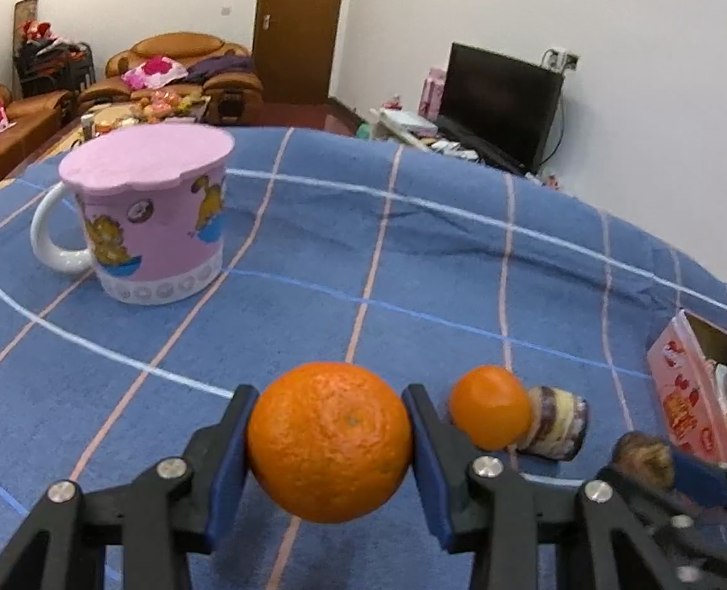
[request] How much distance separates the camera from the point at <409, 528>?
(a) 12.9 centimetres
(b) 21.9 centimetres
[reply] (a) 12.9 centimetres
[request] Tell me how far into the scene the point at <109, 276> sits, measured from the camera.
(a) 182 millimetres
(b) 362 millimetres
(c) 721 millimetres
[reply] (a) 182 millimetres
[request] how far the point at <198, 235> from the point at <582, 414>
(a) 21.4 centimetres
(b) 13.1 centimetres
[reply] (a) 21.4 centimetres
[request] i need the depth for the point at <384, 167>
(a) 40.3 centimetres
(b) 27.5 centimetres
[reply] (b) 27.5 centimetres
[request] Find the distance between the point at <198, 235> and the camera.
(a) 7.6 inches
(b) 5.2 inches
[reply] (a) 7.6 inches
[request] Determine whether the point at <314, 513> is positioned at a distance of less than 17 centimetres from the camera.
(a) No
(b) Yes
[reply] (b) Yes
